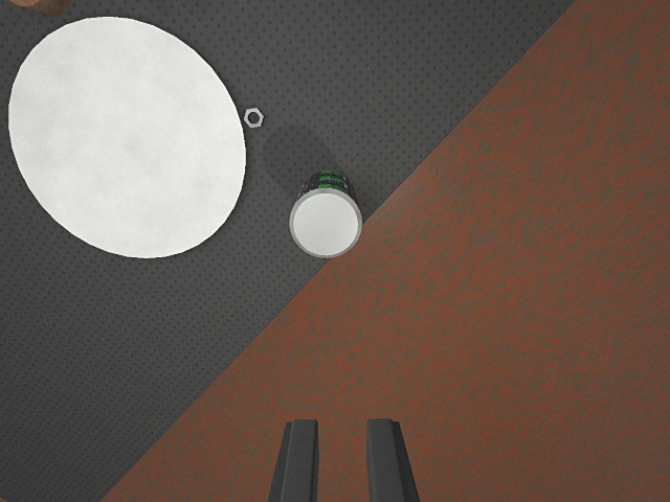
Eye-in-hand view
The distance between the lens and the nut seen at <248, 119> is 43.9 centimeters.
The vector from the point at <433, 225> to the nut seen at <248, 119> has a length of 108.0 centimeters.
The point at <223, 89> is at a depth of 42.2 centimeters.
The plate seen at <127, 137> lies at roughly 44.9 centimeters from the camera.
